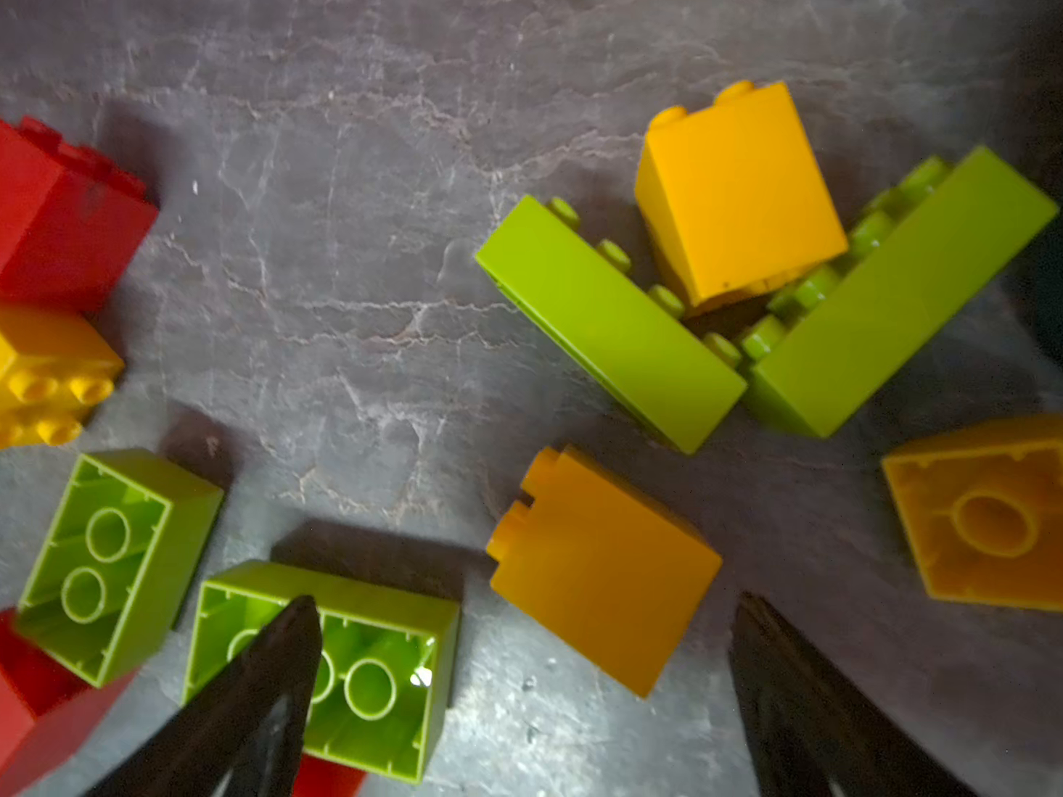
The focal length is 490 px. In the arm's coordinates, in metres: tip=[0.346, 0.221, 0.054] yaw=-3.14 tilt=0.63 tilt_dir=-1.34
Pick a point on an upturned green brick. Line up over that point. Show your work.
Upturned green brick: pixel (371, 671)
Spot straight below the gripper: (521, 606)
Error right in the picture ≈ -0.041 m
Error up in the picture ≈ -0.021 m
Picture right, in the arm's axes = (cos(yaw), sin(yaw)) = (cos(-3.14), sin(-3.14)) = (-1.000, -0.002)
Picture up, in the arm's axes = (-sin(yaw), cos(yaw)) = (0.002, -1.000)
Move = error right * picture right + error up * picture up = -0.041 * (-1.000, -0.002) + (-0.021) * (0.002, -1.000) = (0.041, 0.021) m
New position = tip + move = (0.346, 0.221) + (0.041, 0.021) = (0.387, 0.242) m
Distance to move = sqrt(0.041^2 + 0.021^2) = 0.046 m
Lined up to begin with (within 0.02 m)? 0.046 >= 0.02, so no
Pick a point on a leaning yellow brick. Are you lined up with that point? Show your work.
Leaning yellow brick: pixel (734, 191)
Spot straight below the gripper: (521, 606)
Error right in the picture ≈ 0.048 m
Error up in the picture ≈ 0.083 m
Picture right, in the arm's axes = (cos(yaw), sin(yaw)) = (cos(-3.14), sin(-3.14)) = (-1.000, -0.002)
Picture up, in the arm's axes = (-sin(yaw), cos(yaw)) = (0.002, -1.000)
Move = error right * picture right + error up * picture up = 0.048 * (-1.000, -0.002) + 0.083 * (0.002, -1.000) = (-0.048, -0.083) m
New position = tip + move = (0.346, 0.221) + (-0.048, -0.083) = (0.298, 0.138) m
Distance to move = sqrt((-0.048)^2 + (-0.083)^2) = 0.096 m
Lined up (within 0.02 m)? 0.096 >= 0.02, so no
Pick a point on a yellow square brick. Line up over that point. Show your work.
Yellow square brick: pixel (603, 567)
Spot straight below the gripper: (521, 606)
Error right in the picture ≈ 0.017 m
Error up in the picture ≈ 0.008 m
Picture right, in the arm's axes = (cos(yaw), sin(yaw)) = (cos(-3.14), sin(-3.14)) = (-1.000, -0.002)
Picture up, in the arm's axes = (-sin(yaw), cos(yaw)) = (0.002, -1.000)
Move = error right * picture right + error up * picture up = 0.017 * (-1.000, -0.002) + 0.008 * (0.002, -1.000) = (-0.017, -0.008) m
New position = tip + move = (0.346, 0.221) + (-0.017, -0.008) = (0.329, 0.213) m
Distance to move = sqrt((-0.017)^2 + (-0.008)^2) = 0.019 m
Lined up to begin with (within 0.02 m)? 0.019 < 0.02, so yes
